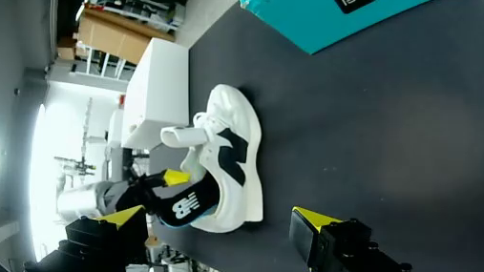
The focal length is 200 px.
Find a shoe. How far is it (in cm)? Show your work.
Location: (225, 153)
Edge pixels: (204, 113), (242, 222)
Apparent size = sqrt((242 - 204)**2 + (222 - 113)**2) = 115 px
True size ~ 20.7 cm
Depth = focal length * true size / apparent size = 200 * 20.7 / 115 = 36.0 cm
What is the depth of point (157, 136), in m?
0.684
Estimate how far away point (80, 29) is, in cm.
245.0
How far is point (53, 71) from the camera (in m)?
3.623
